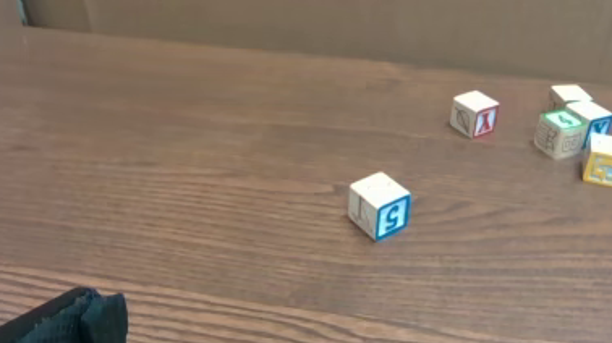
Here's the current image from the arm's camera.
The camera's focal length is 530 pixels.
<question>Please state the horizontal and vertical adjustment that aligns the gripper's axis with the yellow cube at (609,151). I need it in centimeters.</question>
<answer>Right by 19.1 cm and down by 12.3 cm</answer>
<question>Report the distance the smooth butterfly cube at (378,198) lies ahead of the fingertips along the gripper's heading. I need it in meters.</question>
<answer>0.224 m</answer>
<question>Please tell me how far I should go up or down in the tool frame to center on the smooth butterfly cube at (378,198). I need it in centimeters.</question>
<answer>Down by 11.9 cm</answer>
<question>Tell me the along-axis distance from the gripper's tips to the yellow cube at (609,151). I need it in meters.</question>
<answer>0.297 m</answer>
